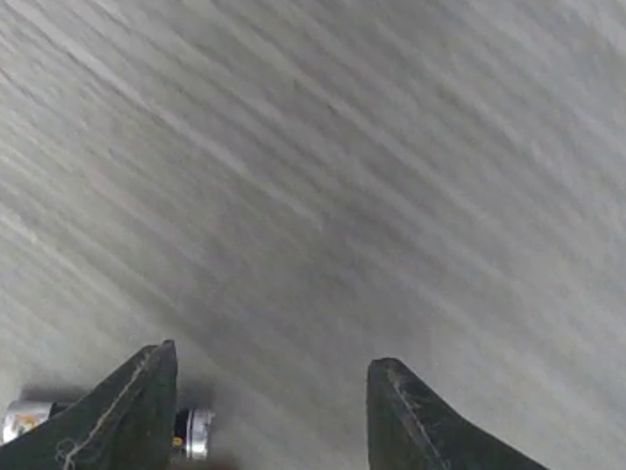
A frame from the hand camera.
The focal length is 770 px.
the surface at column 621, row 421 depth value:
16.3 cm
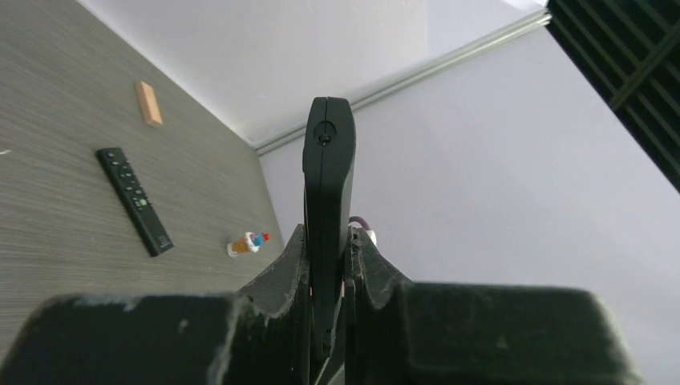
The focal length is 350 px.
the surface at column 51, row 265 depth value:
32.0 cm
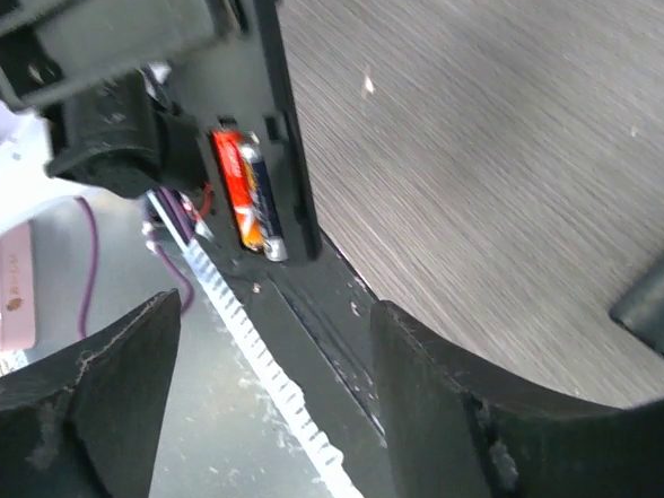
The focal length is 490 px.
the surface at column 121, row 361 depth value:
9.3 cm
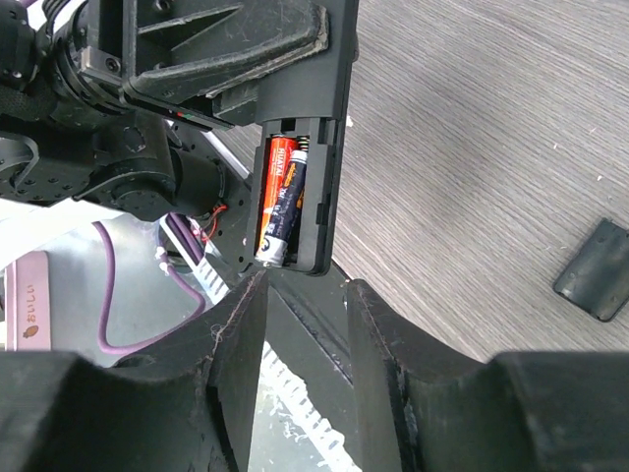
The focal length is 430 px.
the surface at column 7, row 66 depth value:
20.9 cm
